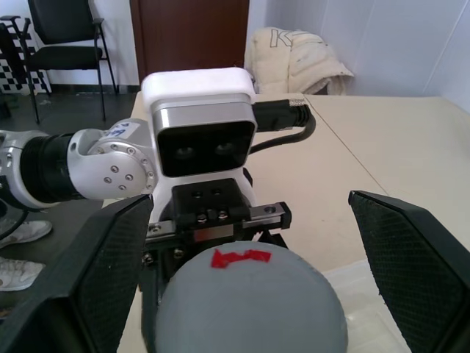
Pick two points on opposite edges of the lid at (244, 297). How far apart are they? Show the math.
True span: about 5.0 cm
Edges: (162, 297), (337, 297)
Span in pixels = 337 - 162 = 175 px
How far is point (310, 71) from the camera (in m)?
1.11
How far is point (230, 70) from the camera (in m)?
0.12
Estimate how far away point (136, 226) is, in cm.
8.5
